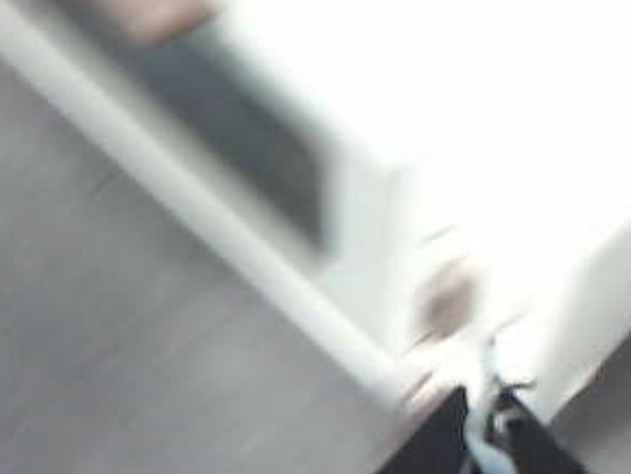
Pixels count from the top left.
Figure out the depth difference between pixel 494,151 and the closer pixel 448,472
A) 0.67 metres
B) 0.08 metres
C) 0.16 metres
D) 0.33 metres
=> C
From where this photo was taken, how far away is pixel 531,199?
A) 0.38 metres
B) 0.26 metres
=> B
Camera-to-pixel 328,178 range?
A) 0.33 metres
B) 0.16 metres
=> A
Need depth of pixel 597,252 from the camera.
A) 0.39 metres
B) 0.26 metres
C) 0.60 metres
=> B
